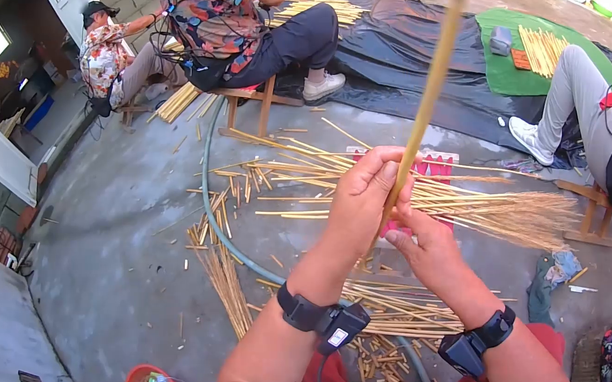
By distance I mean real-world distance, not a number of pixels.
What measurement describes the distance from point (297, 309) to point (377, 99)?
3.698 feet

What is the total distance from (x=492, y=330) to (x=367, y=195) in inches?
8.60

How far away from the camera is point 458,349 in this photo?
0.251 metres

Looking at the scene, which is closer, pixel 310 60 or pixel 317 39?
pixel 317 39

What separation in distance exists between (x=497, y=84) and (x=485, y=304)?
1147 millimetres

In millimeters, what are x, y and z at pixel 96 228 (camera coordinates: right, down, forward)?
(-1138, 200, 1233)

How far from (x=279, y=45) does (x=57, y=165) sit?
2.135 m

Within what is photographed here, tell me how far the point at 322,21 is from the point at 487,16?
1.023m

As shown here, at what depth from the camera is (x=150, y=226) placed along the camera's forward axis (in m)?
1.116

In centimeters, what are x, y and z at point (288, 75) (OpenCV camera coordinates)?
(-9.8, -64.8, 150.9)

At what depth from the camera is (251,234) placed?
39.09 inches

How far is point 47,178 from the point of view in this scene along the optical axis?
5.421ft

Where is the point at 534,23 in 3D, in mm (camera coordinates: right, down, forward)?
(1320, -986, 1033)

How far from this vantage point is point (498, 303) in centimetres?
26.1

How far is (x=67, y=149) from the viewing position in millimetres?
1745

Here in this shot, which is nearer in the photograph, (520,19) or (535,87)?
(535,87)

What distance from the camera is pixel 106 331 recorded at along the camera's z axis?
0.895 metres

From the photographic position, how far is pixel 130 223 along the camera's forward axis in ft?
3.837

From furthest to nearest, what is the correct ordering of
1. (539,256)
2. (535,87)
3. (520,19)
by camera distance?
(520,19) → (535,87) → (539,256)

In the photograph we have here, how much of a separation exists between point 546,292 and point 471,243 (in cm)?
32.0

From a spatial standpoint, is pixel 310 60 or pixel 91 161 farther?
pixel 91 161

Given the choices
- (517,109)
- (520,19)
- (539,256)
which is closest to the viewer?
(539,256)

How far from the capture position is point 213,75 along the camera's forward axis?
932 mm
